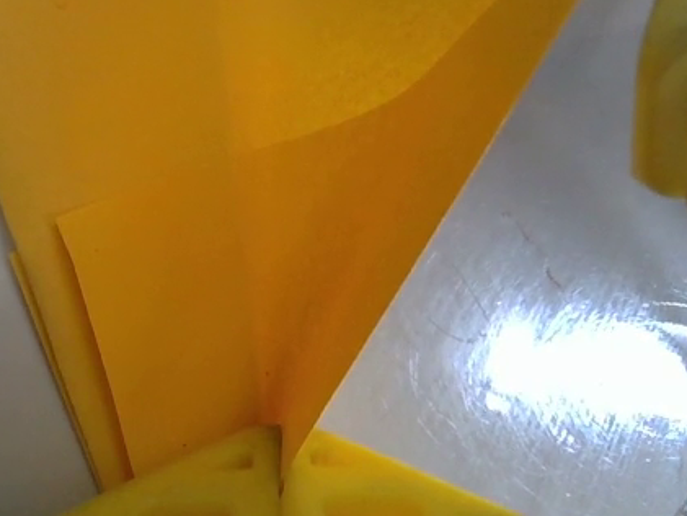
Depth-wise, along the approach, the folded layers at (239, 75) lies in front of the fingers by 1.0 inches.
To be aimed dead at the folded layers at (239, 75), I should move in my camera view up.
